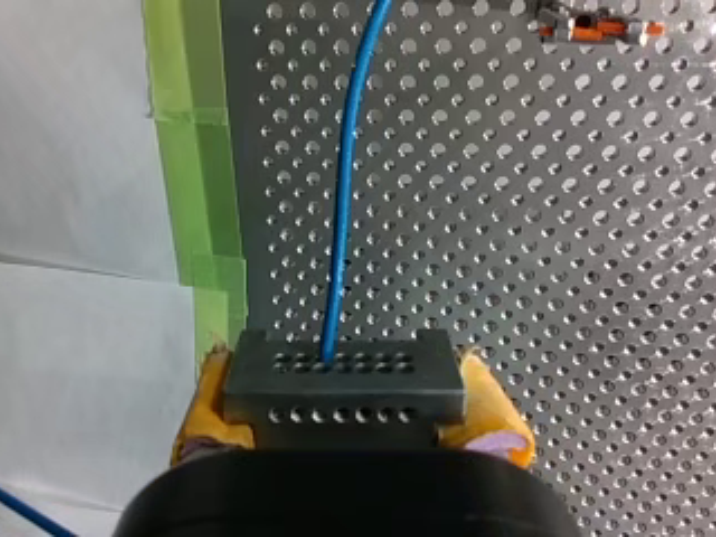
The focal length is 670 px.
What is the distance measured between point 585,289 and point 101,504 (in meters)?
0.458

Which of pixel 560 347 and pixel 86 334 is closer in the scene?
pixel 560 347

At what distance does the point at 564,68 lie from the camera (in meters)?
0.396

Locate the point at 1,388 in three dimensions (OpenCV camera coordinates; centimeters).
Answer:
(-30.9, 10.4, 57.2)

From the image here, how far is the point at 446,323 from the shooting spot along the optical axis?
0.468 m

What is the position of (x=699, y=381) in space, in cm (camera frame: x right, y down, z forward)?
(22.6, 7.5, 45.7)

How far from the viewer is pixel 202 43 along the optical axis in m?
0.417

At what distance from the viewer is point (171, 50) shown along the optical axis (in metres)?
0.422

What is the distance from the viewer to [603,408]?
1.575 ft

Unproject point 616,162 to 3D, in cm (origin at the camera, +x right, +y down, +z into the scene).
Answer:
(15.3, -6.3, 40.9)

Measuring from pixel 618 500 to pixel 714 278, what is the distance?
0.185 metres

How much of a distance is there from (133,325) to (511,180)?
299 mm

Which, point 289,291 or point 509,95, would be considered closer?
point 509,95

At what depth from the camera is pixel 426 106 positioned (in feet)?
1.353

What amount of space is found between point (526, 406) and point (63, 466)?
1.350ft

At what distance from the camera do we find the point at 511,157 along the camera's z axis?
1.368 feet

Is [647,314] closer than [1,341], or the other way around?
[647,314]

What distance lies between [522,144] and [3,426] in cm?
50.4

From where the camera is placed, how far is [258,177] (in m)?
0.446

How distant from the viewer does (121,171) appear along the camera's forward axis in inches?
18.08

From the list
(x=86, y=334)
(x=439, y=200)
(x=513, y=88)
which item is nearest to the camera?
(x=513, y=88)

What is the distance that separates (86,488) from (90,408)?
3.72 inches

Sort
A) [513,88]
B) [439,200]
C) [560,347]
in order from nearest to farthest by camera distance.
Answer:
[513,88] → [439,200] → [560,347]
